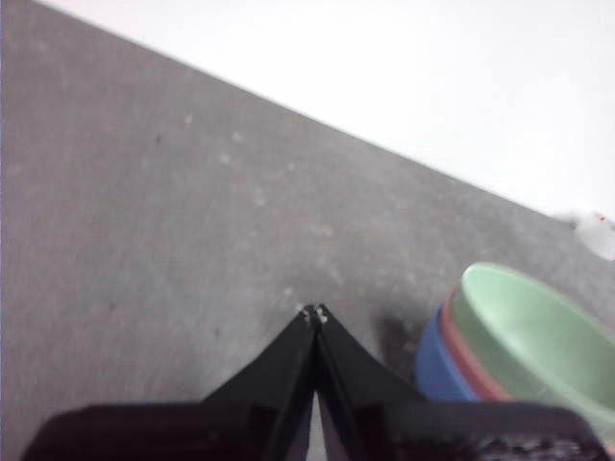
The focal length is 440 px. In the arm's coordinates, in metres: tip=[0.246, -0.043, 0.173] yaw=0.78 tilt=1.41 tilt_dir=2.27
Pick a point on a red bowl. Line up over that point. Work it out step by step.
Red bowl: at (468, 354)
Spot straight below the gripper: below the image
Gap right in the image ≈ 0.142 m
Gap up in the image ≈ 0.099 m
Image right, in the arm's axes = (cos(yaw), sin(yaw)) = (cos(0.78), sin(0.78)) = (0.711, 0.703)
Image up, in the arm's axes = (-sin(yaw), cos(yaw)) = (-0.703, 0.711)
Move = gap right × image right + gap up × image up = 0.142 × (0.711, 0.703) + 0.099 × (-0.703, 0.711) = (0.031, 0.170) m
New position = tip + move = (0.246, -0.043) + (0.031, 0.170) = (0.277, 0.127) m
Length of the move = √(0.031² + 0.170²) = 0.173 m
Already lined up (within 0.02 m)? 0.173 ≥ 0.02, so no
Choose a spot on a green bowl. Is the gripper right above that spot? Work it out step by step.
Green bowl: at (533, 331)
Spot straight below the gripper: below the image
Gap right in the image ≈ 0.261 m
Gap up in the image ≈ 0.191 m
Image right, in the arm's axes = (cos(yaw), sin(yaw)) = (cos(0.78), sin(0.78)) = (0.711, 0.703)
Image up, in the arm's axes = (-sin(yaw), cos(yaw)) = (-0.703, 0.711)
Move = gap right × image right + gap up × image up = 0.261 × (0.711, 0.703) + 0.191 × (-0.703, 0.711) = (0.051, 0.319) m
New position = tip + move = (0.246, -0.043) + (0.051, 0.319) = (0.297, 0.276) m
Length of the move = √(0.051² + 0.319²) = 0.323 m
Lined up (within 0.02 m)? 0.323 ≥ 0.02, so no
